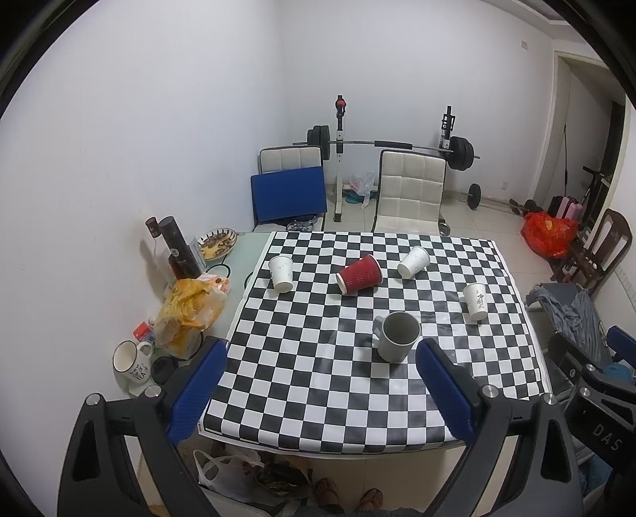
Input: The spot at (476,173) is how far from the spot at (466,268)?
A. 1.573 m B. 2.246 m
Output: B.
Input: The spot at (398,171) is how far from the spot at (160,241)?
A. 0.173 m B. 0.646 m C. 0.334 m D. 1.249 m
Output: D.
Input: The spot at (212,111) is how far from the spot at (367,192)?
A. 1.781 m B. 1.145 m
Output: A.
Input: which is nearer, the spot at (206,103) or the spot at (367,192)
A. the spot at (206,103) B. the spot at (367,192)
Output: A.
